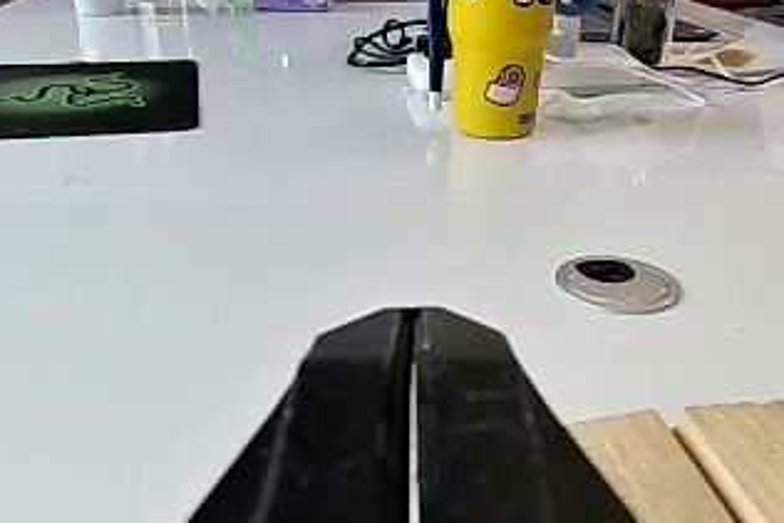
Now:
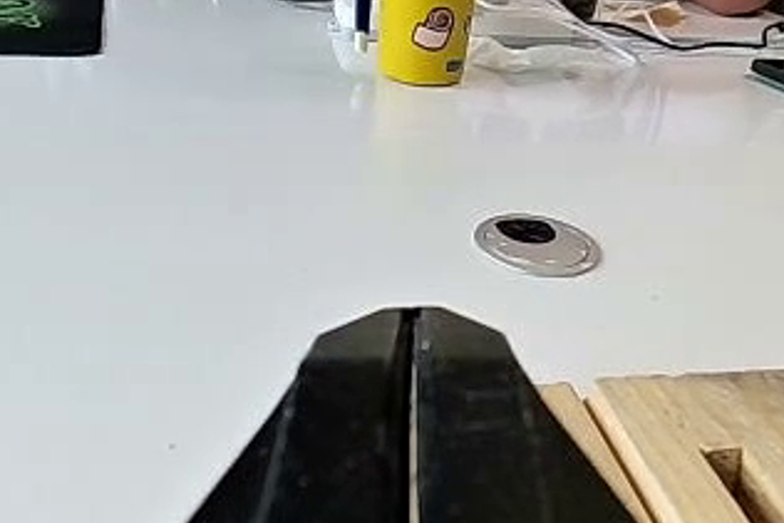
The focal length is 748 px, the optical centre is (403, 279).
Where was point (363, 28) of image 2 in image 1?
[437, 88]
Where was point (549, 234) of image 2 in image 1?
[628, 273]
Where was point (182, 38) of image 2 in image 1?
[269, 108]
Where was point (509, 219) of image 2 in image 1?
[588, 260]
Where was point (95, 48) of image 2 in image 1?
[194, 122]
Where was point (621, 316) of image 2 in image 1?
[706, 350]
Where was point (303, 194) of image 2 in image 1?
[391, 246]
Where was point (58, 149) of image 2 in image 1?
[169, 215]
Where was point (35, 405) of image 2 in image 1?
[170, 442]
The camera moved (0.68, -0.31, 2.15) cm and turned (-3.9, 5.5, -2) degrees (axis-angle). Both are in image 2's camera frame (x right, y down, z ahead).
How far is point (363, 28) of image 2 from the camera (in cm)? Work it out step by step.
Same point in image 1: (437, 88)
Lens distortion: small
Corrected for the turn = (437, 88) rotated by (3.9, -5.5, 2) degrees = (373, 33)
Disparity in x = 373 - 363 = 10 px
Pixels from centre = 373 - 403 = -30 px
Depth = (focal length * move right - pixels from centre * move ahead) / disparity = (748 * 0.68 - (-30) * 2.15) / 10 = (508.64 - (-64.5)) / 10 = 573.14 / 10 = 57.3 cm
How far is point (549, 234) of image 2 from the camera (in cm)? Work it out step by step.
Same point in image 1: (628, 273)
Lens distortion: small
Corrected for the turn = (628, 273) rotated by (3.9, -5.5, 2) degrees = (553, 229)
Disparity in y = 229 - 234 = -5 px, too small to triangulate
Depth by eye: about 35.8 cm
